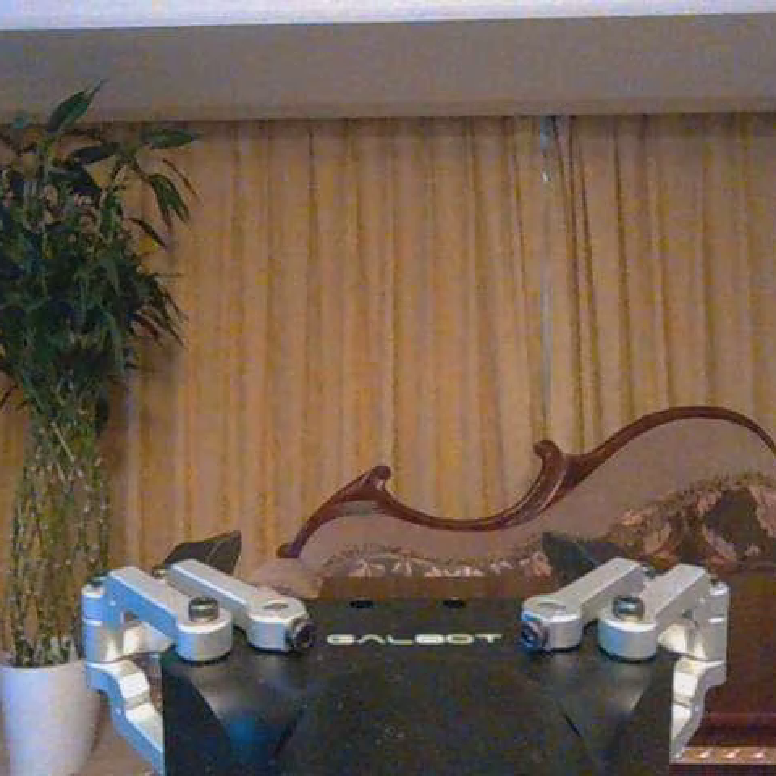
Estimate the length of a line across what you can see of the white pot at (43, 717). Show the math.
Physical size ≈ 26.2 cm
Opposite edges: (4, 717), (97, 717)
Apparent size = 97 - 4 = 93 px
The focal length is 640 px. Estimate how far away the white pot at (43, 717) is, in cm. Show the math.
Distance = focal length · physical size / apparent size = 640 · 26.2 / 93 = 180.3 cm
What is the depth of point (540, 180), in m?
2.66
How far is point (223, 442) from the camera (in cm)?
264.1
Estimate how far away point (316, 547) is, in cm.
203.2
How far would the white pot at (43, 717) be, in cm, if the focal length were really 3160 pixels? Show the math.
Distance = focal length · physical size / apparent size = 3160 · 26.2 / 93 = 890.2 cm
